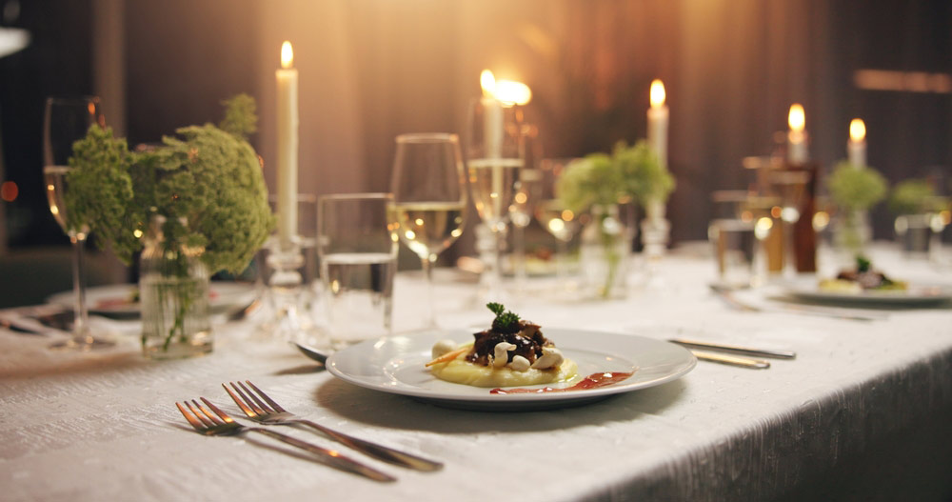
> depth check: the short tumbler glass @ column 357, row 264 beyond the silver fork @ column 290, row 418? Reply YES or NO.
YES
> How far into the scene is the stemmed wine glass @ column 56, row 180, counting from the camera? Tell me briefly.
36.9 in or so.
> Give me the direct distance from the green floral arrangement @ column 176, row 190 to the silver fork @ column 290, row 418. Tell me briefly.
~10.6 in
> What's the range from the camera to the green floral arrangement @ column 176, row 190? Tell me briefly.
34.0 in.
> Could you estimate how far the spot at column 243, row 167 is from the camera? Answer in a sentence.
The camera is 35.4 in from the spot at column 243, row 167.
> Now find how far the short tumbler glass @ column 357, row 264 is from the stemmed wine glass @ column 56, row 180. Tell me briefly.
Best guess: 10.9 in.
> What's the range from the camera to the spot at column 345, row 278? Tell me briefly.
Around 36.6 in.
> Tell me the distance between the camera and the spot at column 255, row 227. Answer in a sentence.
It's 35.6 in away.
